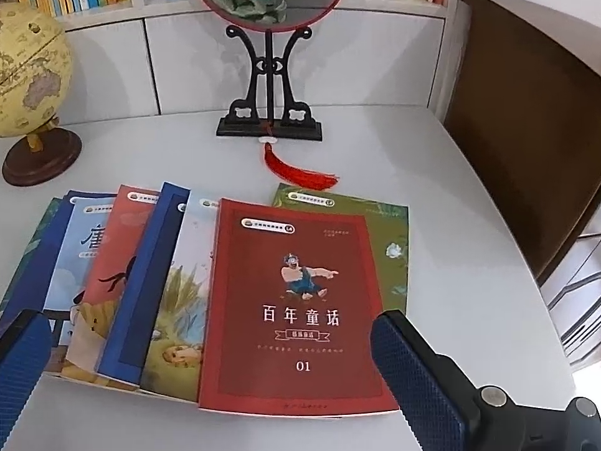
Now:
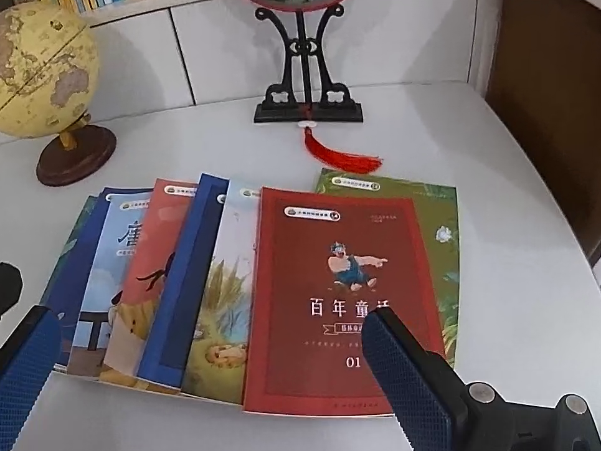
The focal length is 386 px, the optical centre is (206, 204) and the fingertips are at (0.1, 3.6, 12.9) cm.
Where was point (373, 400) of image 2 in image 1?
[323, 402]
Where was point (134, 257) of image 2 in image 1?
[96, 259]
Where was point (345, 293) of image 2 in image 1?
[296, 302]
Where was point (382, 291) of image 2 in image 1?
[331, 301]
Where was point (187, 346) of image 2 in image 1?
[145, 345]
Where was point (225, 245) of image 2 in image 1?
[183, 252]
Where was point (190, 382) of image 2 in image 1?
[148, 379]
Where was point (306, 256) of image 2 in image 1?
[260, 266]
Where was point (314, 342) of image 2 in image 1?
[266, 346]
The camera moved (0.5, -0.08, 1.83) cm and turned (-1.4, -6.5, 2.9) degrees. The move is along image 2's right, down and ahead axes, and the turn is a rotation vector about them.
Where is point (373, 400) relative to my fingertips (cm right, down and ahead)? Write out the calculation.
Match in image 1: (323, 402)
Lens distortion: too large to triangulate
Depth by eye ~ 24.9 cm
Right of the camera ~ 12.8 cm
Down from the camera ~ 15.1 cm
From the fingertips = (right, down, depth) - fingertips = (12.8, 15.1, 24.9) - (0.1, 3.6, 12.9) = (12.7, 11.5, 12.0) cm
Is that point where the fingertips would close? no
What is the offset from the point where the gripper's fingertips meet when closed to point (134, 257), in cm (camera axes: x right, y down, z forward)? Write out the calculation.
Match in image 1: (96, 259)
Lens distortion: too large to triangulate
Depth by eye ~ 35.8 cm
Right of the camera ~ -6.8 cm
Down from the camera ~ 5.1 cm
From the fingertips = (right, down, depth) - fingertips = (-6.8, 5.1, 35.8) - (0.1, 3.6, 12.9) = (-6.9, 1.5, 22.9) cm
Is that point where the fingertips would close? no
